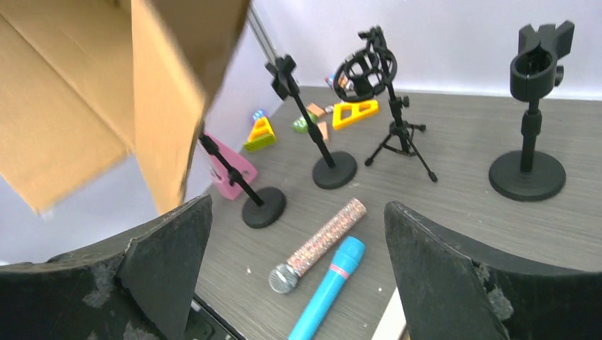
Do I correct left or right to get aligned with the cyan microphone at column 350, row 251?
Right!

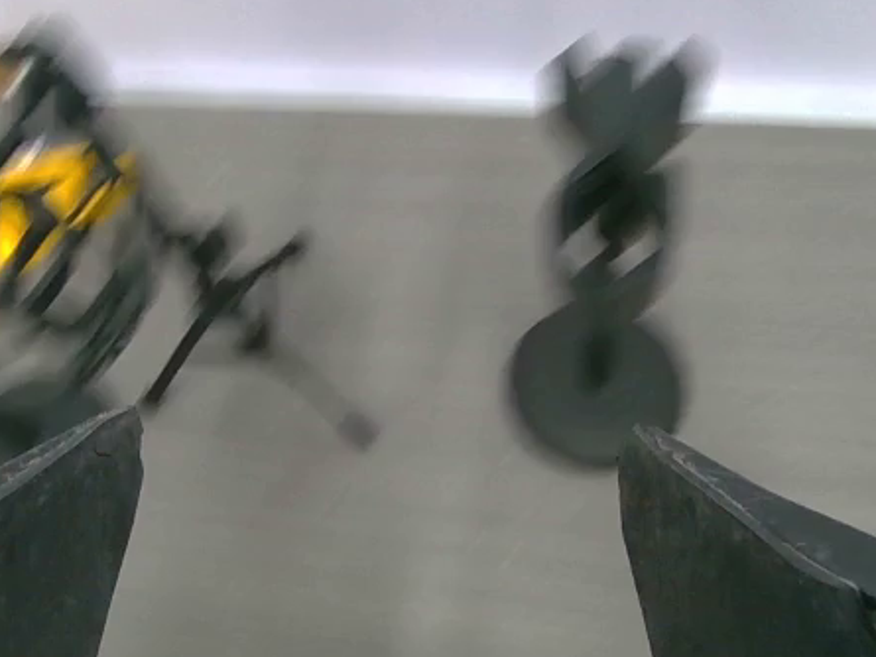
Do I correct left or right to get aligned with the round-based stand at column 587, row 390?
Right!

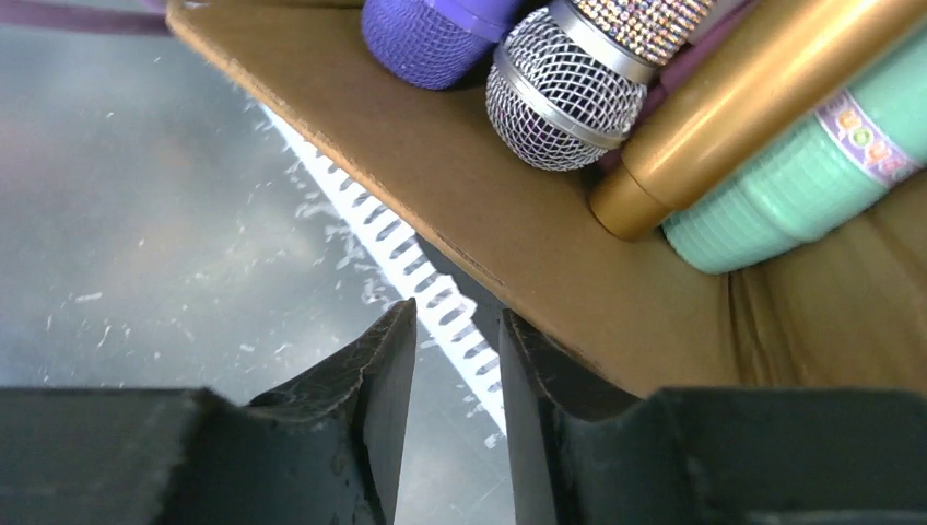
Do I correct left or right to get aligned with the silver-glitter microphone at column 577, row 59?
Right!

